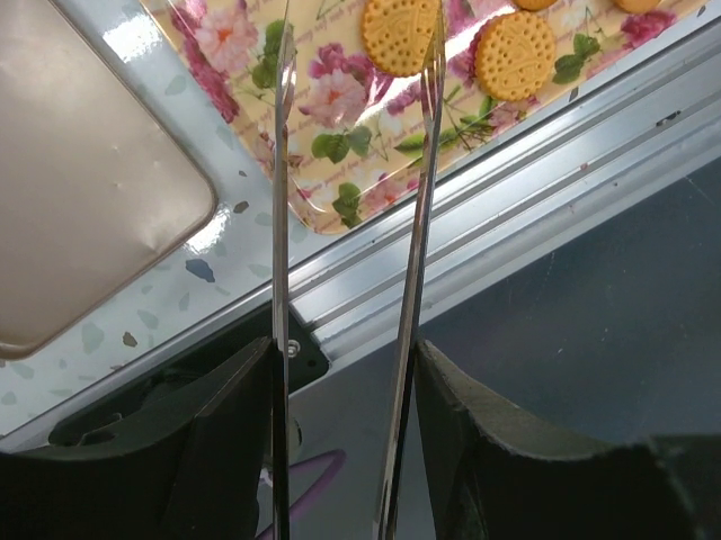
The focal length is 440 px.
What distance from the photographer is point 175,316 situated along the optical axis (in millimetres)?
300

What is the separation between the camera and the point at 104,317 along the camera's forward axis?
0.956 feet

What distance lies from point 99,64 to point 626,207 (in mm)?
347

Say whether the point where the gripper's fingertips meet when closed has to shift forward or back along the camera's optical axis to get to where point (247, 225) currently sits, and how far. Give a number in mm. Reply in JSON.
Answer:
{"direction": "forward", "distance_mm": 133}

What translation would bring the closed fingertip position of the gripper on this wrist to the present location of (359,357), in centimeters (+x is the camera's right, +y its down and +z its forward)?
(0.2, 3.9, 18.6)

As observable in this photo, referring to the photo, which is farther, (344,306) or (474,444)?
(344,306)

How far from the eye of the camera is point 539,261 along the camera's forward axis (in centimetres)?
32.4

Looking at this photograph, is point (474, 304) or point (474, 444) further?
point (474, 304)

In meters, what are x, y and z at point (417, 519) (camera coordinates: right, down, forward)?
(0.048, 0.239, 0.423)

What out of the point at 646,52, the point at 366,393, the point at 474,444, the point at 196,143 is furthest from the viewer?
the point at 366,393

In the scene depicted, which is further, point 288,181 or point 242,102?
point 288,181

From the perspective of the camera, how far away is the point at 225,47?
0.23 m

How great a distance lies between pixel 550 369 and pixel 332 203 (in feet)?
0.77

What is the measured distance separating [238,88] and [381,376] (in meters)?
0.23

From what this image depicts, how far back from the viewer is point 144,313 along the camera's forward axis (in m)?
0.29

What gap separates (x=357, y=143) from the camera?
268 mm

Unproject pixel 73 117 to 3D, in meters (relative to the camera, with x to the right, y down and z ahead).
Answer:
(-0.160, -0.085, 0.236)

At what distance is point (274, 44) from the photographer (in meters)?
0.24

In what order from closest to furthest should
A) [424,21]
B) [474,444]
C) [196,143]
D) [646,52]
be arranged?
1. [474,444]
2. [424,21]
3. [196,143]
4. [646,52]

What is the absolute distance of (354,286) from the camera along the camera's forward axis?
31.0 cm

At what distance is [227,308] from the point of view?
30.4 cm

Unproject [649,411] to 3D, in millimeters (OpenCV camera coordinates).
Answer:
(267, 131, 412)

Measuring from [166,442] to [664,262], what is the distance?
0.38m

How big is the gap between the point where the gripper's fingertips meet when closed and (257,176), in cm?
15.9

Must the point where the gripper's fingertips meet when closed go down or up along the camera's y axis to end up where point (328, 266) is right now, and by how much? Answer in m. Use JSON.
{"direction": "up", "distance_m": 0.030}

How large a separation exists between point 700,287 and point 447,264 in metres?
0.22

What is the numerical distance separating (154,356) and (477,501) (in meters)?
0.29
